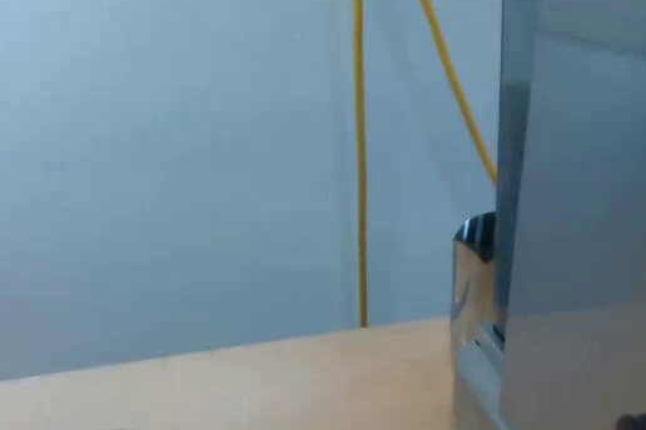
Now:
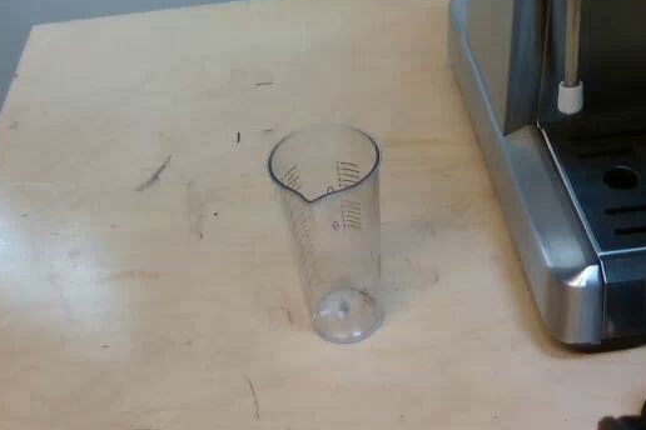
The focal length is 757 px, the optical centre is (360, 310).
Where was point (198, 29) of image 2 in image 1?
[94, 399]
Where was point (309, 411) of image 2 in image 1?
out of view
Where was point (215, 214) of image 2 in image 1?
out of view
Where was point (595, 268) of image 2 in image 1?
out of view
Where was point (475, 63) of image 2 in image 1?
out of view
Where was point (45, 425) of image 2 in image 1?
out of view
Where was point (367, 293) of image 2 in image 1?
out of view
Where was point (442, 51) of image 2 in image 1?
[442, 420]
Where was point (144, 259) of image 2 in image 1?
out of view
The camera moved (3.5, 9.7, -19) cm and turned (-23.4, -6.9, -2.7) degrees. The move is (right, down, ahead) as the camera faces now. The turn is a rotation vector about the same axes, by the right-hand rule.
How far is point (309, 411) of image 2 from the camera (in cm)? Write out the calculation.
In image 1: out of view, so can't triangulate
Depth: about 39.2 cm
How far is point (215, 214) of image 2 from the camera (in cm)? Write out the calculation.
In image 1: out of view, so can't triangulate
Depth: about 49.7 cm
